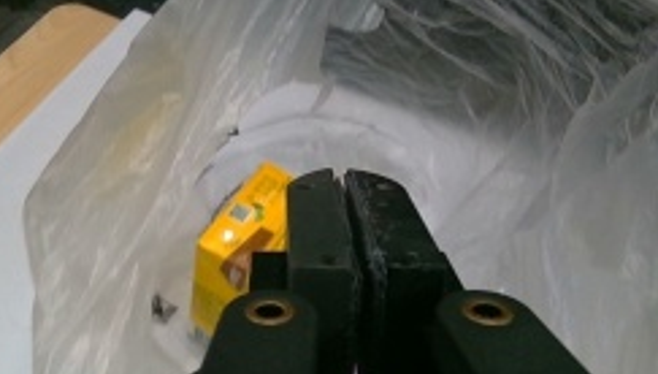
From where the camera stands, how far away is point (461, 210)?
1.439 ft

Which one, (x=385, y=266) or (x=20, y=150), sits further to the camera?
(x=20, y=150)

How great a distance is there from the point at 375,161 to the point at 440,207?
0.059 m

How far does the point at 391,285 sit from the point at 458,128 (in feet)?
1.292

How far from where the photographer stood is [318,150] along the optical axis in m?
0.449

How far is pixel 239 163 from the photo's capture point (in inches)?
16.99

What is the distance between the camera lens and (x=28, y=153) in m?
0.410

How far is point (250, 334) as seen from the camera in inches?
2.69

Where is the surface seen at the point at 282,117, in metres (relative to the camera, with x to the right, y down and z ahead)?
(-0.037, -0.053, 0.458)

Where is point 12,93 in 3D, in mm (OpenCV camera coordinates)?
(-262, -77, 468)

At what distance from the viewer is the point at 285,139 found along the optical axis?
1.473 ft

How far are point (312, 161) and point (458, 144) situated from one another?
113mm

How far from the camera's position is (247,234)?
0.915 feet

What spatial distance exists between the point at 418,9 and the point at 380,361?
13.12 inches

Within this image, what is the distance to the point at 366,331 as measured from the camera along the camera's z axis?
0.083 m

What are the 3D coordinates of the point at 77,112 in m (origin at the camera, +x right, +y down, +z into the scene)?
(-0.195, -0.058, 0.442)

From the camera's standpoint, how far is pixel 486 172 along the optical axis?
0.450 meters

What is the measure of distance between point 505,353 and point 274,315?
28mm

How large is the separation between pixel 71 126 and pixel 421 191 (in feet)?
0.876
